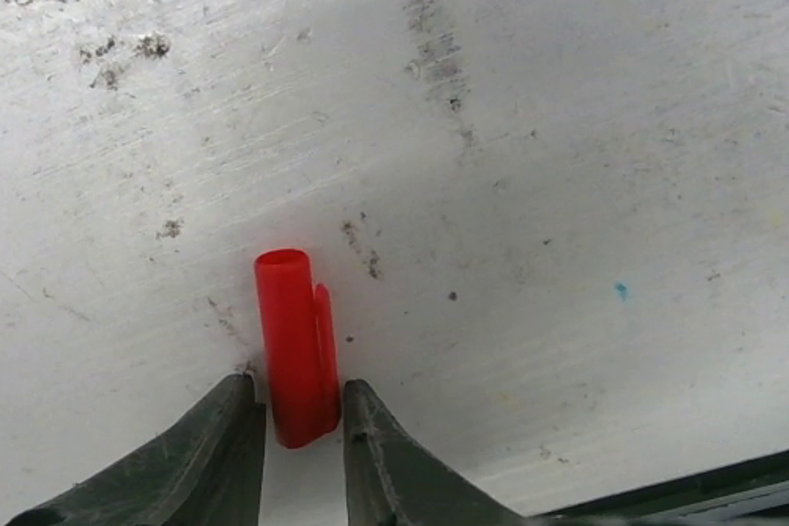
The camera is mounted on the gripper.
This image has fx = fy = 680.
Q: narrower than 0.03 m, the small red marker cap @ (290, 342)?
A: yes
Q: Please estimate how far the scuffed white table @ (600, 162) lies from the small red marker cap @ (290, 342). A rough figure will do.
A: Roughly 0.07 m.
